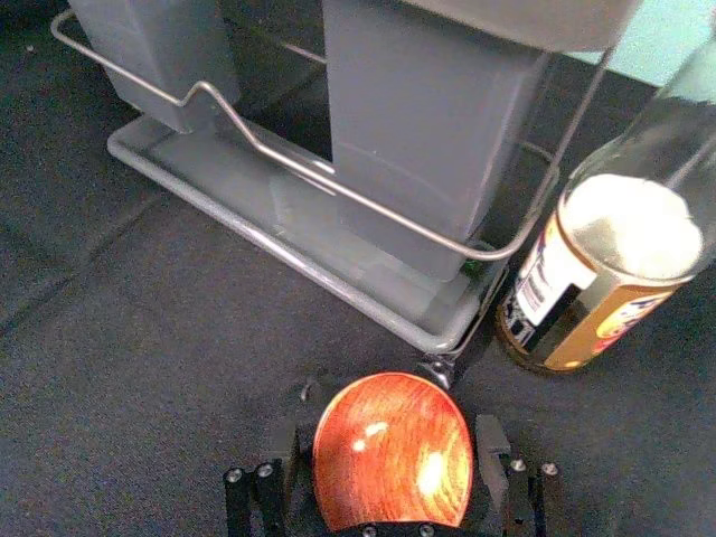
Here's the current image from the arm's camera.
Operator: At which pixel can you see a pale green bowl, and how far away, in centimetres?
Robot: I'd need a view that shows the pale green bowl, and this one doesn't.
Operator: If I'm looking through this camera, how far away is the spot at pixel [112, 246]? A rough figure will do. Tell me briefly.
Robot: About 23 centimeters.
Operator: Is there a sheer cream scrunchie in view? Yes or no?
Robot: No
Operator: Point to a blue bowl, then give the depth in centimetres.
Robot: I don't see any blue bowl in this image.
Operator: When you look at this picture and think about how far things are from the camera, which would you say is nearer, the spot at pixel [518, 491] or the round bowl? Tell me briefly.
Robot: It looks like the spot at pixel [518, 491] is nearer.
